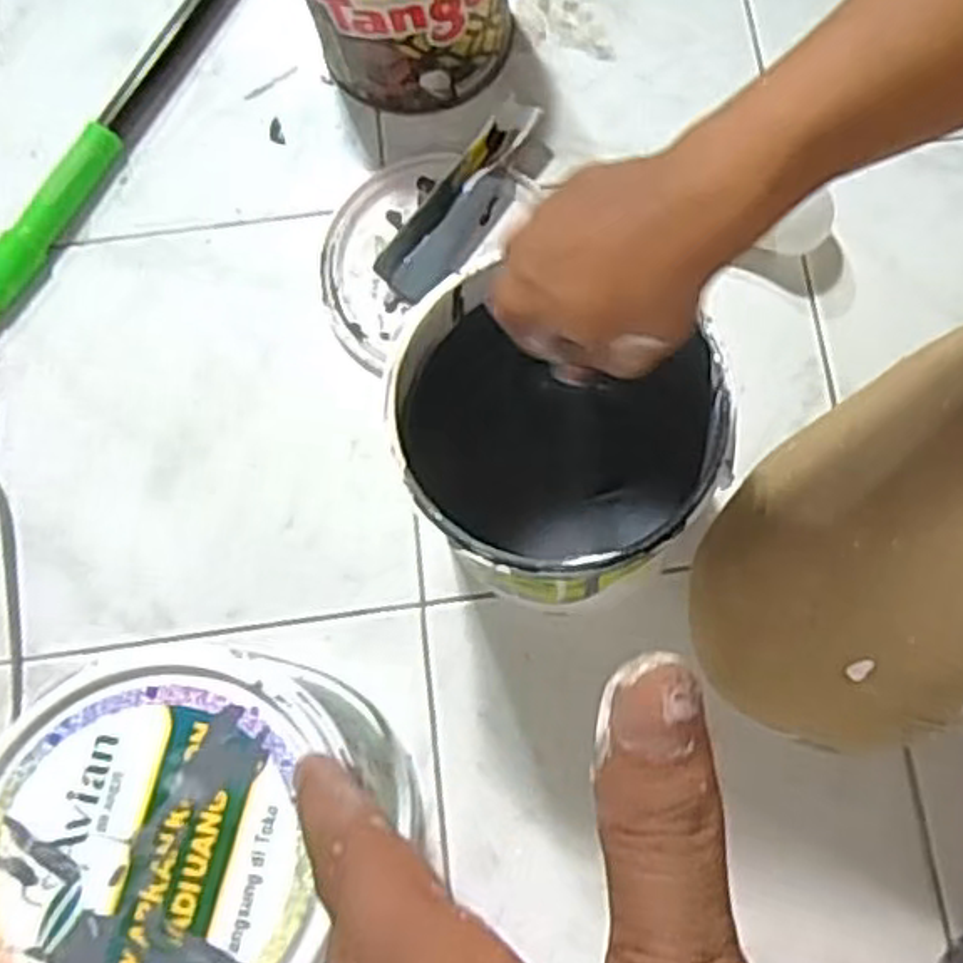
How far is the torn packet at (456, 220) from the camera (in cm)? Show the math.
Endpoints: (541, 114), (386, 300)
Real size ≈ 17.9 cm
Size in the image = √((541 − 386)² + (300 − 114)²) = 242 px
Focal length ≈ 1020 px
Distance from the camera = focal length × real size ÷ size in the image = 1020 × 17.9 ÷ 242 = 75.4 cm
